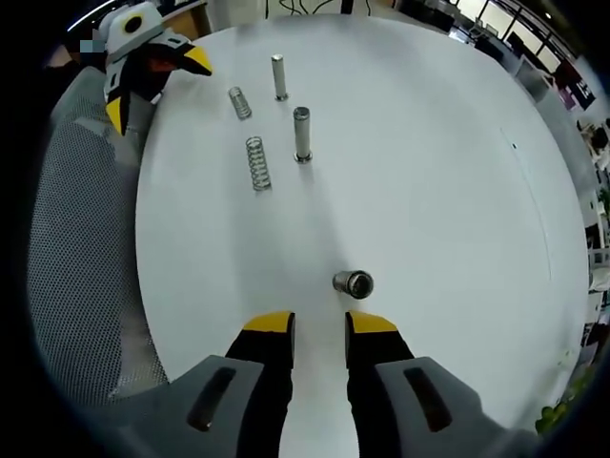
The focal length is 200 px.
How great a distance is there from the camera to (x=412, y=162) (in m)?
0.179

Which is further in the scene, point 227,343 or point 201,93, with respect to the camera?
point 201,93

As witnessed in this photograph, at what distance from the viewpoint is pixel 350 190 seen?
6.63 inches

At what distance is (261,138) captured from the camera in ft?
0.591

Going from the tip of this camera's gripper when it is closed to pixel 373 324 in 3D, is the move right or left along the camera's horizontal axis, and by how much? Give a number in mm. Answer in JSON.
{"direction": "right", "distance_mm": 24}

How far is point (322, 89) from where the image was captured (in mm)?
203

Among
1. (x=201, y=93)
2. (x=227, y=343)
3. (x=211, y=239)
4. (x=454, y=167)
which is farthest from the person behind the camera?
(x=201, y=93)

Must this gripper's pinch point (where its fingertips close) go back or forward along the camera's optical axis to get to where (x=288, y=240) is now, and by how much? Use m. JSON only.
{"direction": "forward", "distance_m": 0.031}

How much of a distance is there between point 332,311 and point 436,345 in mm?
106

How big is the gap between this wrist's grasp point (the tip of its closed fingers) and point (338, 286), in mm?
28

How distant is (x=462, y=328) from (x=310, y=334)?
148mm

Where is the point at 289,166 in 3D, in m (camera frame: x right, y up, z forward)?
(-0.021, 0.053, 0.173)

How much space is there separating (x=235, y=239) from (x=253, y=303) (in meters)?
0.054

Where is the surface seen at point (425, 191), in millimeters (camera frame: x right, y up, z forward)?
(108, 34, 171)

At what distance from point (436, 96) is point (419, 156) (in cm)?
14.7

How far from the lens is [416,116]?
0.648ft

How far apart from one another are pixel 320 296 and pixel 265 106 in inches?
7.96

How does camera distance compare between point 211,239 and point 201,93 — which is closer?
point 211,239

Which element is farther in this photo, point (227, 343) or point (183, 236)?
point (183, 236)

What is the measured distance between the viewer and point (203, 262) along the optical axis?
151 millimetres

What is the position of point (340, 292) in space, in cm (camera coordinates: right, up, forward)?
(2.1, -5.0, 14.6)

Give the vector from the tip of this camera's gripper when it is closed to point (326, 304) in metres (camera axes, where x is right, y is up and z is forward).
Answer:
(0.006, 0.003, 0.019)

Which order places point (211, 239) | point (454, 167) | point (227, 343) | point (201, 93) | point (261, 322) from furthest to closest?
point (201, 93) > point (454, 167) > point (211, 239) > point (227, 343) > point (261, 322)

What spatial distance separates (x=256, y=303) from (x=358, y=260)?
8.6cm

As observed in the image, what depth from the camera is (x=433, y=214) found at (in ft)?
0.541

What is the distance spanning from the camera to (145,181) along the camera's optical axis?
171 millimetres

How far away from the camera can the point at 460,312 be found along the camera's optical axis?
0.141m
